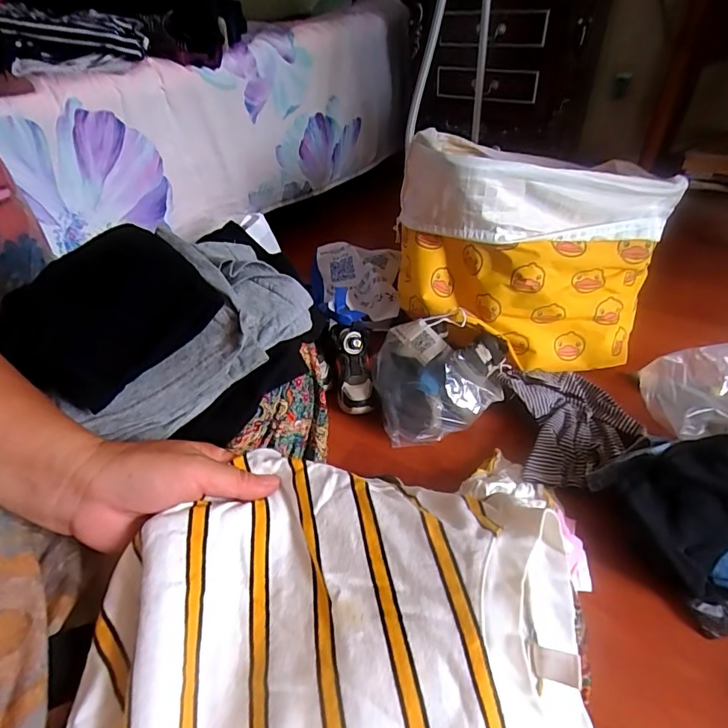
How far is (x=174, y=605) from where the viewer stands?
0.227 meters

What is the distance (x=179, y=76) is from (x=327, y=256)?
0.539 m

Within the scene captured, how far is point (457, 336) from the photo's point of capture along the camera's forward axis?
99.8cm

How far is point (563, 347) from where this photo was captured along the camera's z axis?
984 millimetres

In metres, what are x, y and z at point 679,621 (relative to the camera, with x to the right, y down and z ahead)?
(0.420, 0.343, 0.615)

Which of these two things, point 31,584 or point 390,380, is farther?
point 390,380

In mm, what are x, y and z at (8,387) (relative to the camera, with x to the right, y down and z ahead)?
(-205, 14, 266)

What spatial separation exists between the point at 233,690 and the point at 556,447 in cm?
70.6

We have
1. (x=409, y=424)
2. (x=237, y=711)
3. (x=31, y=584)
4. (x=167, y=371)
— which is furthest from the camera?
(x=409, y=424)

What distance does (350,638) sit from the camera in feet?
0.743

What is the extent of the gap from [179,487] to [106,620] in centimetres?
7.0

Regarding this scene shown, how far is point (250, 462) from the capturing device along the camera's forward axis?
0.295 m

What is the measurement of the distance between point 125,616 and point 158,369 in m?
0.160

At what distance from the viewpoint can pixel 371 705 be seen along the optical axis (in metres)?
0.210

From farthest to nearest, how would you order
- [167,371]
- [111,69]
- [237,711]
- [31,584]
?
1. [111,69]
2. [167,371]
3. [31,584]
4. [237,711]

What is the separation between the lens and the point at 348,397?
2.986 ft

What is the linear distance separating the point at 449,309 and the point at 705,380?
1.679ft

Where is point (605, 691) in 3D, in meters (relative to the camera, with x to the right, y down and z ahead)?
(0.297, 0.403, 0.568)

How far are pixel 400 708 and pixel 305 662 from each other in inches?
1.94

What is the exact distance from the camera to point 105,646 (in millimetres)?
225

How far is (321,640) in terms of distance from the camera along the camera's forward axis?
231 mm

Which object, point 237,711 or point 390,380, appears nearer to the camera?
point 237,711
